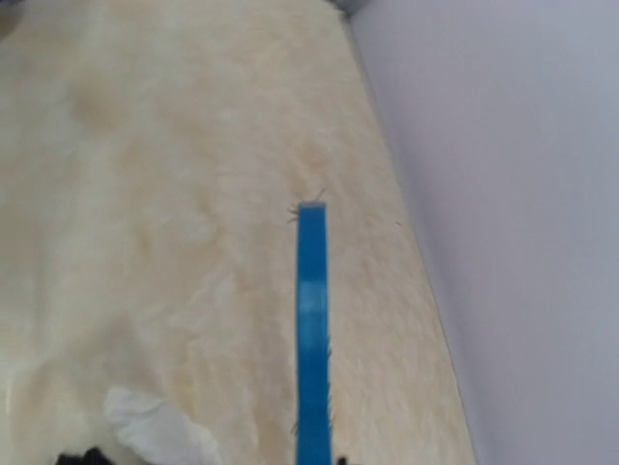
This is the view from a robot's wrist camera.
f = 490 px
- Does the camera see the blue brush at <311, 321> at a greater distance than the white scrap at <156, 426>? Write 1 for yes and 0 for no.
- 0
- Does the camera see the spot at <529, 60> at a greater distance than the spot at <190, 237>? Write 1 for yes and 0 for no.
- 1
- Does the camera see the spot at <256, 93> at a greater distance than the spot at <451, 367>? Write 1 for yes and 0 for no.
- 0
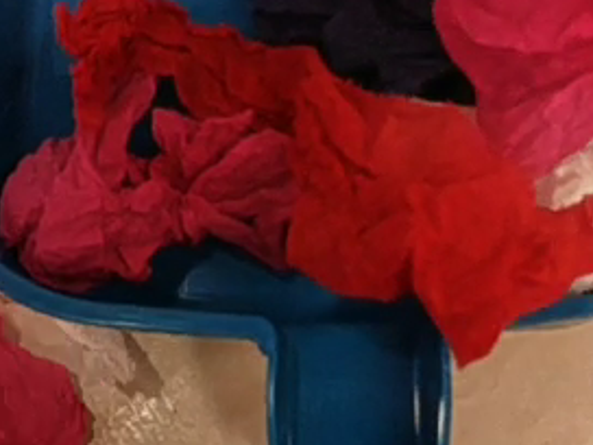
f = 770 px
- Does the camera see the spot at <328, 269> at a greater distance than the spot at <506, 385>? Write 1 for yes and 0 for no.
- 0
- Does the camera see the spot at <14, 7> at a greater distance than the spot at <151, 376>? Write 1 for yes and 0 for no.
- 0
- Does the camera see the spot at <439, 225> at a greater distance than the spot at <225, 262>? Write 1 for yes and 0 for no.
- 0
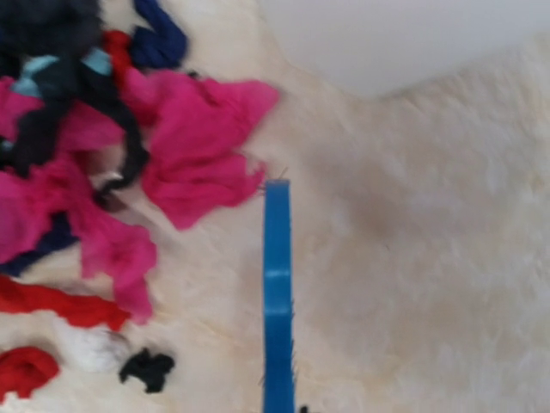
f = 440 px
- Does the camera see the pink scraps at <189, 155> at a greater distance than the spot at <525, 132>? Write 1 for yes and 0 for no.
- 0
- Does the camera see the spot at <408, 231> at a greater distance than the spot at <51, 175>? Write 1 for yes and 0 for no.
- 1
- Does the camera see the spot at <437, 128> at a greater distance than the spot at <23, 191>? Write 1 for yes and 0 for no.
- 1
